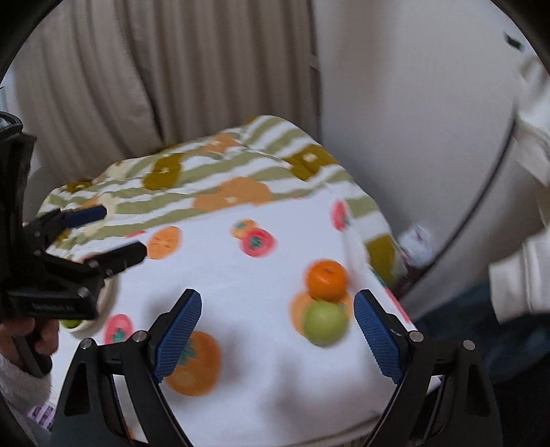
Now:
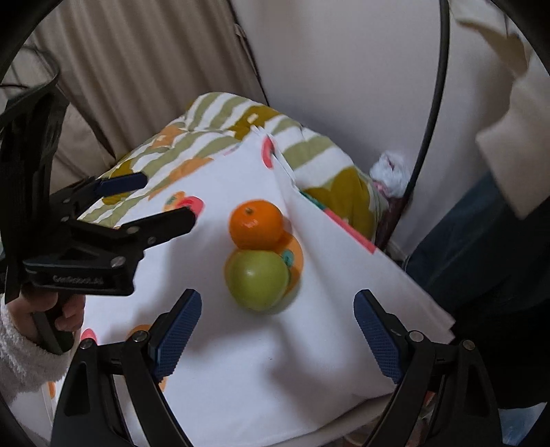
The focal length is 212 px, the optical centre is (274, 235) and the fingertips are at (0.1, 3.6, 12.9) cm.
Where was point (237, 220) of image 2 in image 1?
[316, 274]
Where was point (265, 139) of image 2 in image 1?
[338, 201]
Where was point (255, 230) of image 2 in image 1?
[330, 287]
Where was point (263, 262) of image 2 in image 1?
[333, 311]
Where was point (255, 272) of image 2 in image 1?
[326, 318]
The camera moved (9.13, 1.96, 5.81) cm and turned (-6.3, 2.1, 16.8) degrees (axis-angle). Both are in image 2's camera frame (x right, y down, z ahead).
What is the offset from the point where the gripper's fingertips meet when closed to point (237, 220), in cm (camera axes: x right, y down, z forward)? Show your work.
In image 1: (316, 274)
Lens distortion: small
With the camera's turn undone = (316, 274) rotated by (6.3, -2.1, -16.8) degrees = (314, 238)
Disparity in x = 314 − 237 = 77 px
Pixels from centre = 314 − 274 = 40 px
Depth = (focal length × move right − pixels from centre × move ahead) ÷ disparity = (212 × 9.13 − 40 × 5.81) ÷ 77 = (1935.56 − 232.4) ÷ 77 = 1703.16 ÷ 77 = 22.1 cm
Right of the camera = (x − centre x) × depth ÷ focal length = (237 − 274) × 22.1 ÷ 212 = -3.9 cm
Down from the camera = (y − centre y) × depth ÷ focal length = (220 − 235) × 22.1 ÷ 212 = -1.6 cm
From the fingertips = (right, down, depth) − fingertips = (-3.9, -1.6, 22.1) − (0.1, 3.6, 12.9) = (-4.0, -5.2, 9.2) cm
Between the fingers? no
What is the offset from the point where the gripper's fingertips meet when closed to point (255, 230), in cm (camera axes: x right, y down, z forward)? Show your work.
In image 1: (330, 287)
Lens distortion: small
With the camera's turn undone = (330, 287) rotated by (6.3, -2.1, -16.8) degrees = (330, 246)
Disparity in x = 330 − 255 = 75 px
Pixels from centre = 330 − 274 = 56 px
Depth = (focal length × move right − pixels from centre × move ahead) ÷ disparity = (212 × 9.13 − 56 × 5.81) ÷ 75 = (1935.56 − 325.36) ÷ 75 = 1610.2 ÷ 75 = 21.5 cm
Right of the camera = (x − centre x) × depth ÷ focal length = (255 − 274) × 21.5 ÷ 212 = -1.9 cm
Down from the camera = (y − centre y) × depth ÷ focal length = (230 − 235) × 21.5 ÷ 212 = -0.5 cm
From the fingertips = (right, down, depth) − fingertips = (-1.9, -0.5, 21.5) − (0.1, 3.6, 12.9) = (-2.0, -4.1, 8.6) cm
Between the fingers? no
